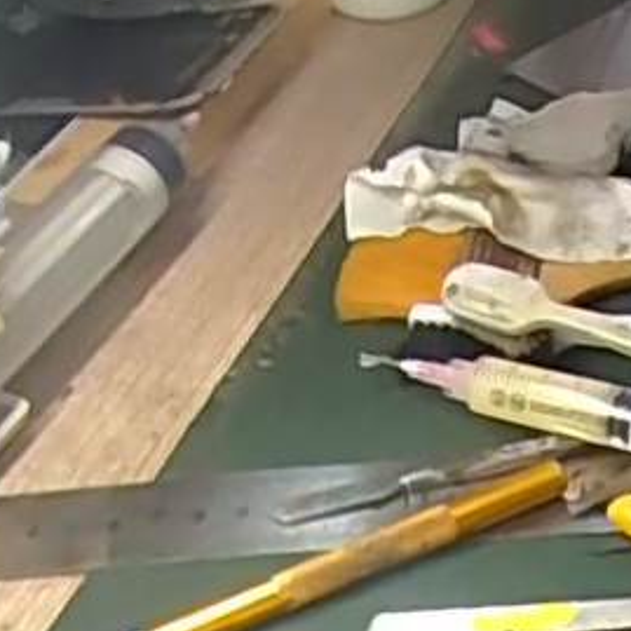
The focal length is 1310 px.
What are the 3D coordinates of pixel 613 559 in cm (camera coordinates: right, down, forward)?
(6.4, 5.2, 27.5)

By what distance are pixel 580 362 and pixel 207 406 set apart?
0.311ft

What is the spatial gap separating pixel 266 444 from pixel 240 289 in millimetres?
68

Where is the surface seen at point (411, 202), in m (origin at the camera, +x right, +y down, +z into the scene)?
(0.027, -0.031, 0.363)

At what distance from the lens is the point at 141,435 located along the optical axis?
13.32 inches

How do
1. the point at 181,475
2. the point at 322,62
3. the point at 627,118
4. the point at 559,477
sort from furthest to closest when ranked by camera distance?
1. the point at 322,62
2. the point at 627,118
3. the point at 181,475
4. the point at 559,477

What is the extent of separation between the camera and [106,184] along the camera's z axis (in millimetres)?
363

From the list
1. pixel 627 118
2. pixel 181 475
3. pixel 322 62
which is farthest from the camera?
pixel 322 62

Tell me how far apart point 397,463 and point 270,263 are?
0.096 m

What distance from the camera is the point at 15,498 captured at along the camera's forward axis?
0.328m

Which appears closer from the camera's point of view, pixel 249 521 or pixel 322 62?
pixel 249 521

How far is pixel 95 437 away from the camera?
1.118 feet

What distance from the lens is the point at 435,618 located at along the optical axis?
0.270 m

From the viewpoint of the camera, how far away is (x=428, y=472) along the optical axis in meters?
0.300

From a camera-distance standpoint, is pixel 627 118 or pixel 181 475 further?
pixel 627 118

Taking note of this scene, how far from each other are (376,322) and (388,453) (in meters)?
0.047

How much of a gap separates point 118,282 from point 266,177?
0.060 m

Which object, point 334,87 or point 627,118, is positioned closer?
point 627,118

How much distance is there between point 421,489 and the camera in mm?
302

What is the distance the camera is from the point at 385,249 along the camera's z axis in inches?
14.13

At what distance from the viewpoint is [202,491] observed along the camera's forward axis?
1.029 feet

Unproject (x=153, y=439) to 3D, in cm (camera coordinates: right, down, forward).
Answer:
(-4.0, 3.1, 33.6)

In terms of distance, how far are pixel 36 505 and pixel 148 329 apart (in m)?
0.067
